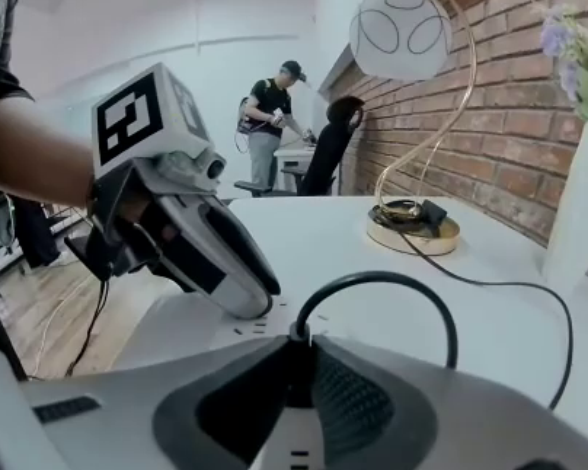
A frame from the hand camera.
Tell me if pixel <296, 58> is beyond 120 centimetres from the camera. Yes
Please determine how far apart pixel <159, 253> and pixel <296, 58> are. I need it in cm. It's about 294.2 centimetres.
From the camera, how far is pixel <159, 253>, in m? Close to 0.142 metres.
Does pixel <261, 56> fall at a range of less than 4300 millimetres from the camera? Yes
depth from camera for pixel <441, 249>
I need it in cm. The depth is 27.2 centimetres.
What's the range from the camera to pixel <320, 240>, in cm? Its depth is about 33.5 centimetres.
